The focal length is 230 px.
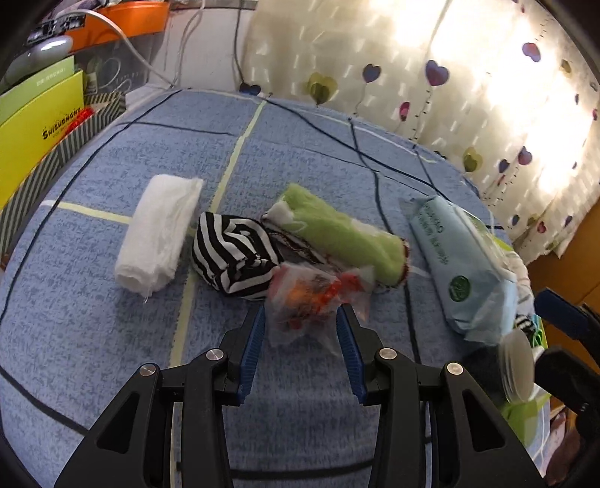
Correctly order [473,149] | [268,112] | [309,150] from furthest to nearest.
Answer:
[473,149]
[268,112]
[309,150]

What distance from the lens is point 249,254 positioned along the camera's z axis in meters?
0.125

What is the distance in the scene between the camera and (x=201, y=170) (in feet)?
0.642

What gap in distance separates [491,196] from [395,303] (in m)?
0.727

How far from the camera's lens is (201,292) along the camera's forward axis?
0.437ft

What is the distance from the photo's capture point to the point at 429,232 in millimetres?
215

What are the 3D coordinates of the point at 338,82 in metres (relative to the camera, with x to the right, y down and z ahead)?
(0.080, -0.336, 0.363)

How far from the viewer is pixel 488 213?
1.202ft

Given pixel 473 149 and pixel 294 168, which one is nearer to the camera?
pixel 294 168

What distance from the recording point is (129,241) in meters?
0.111

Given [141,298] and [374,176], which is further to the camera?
[374,176]

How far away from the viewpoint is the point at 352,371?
81mm

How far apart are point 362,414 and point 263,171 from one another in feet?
0.736

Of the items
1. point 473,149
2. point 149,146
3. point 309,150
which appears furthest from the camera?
point 473,149

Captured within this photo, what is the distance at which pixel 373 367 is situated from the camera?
0.238ft

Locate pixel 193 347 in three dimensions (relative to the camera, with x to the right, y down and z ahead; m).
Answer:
(-0.059, 0.054, 0.113)

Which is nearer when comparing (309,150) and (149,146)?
(149,146)

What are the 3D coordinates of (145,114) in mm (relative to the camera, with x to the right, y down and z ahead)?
(-217, -195, 231)

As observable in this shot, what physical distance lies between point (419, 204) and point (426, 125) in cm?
37.4

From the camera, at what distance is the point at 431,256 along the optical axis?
0.207m

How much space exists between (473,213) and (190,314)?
0.510 m

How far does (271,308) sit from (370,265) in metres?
0.075

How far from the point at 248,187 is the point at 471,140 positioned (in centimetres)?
61.7
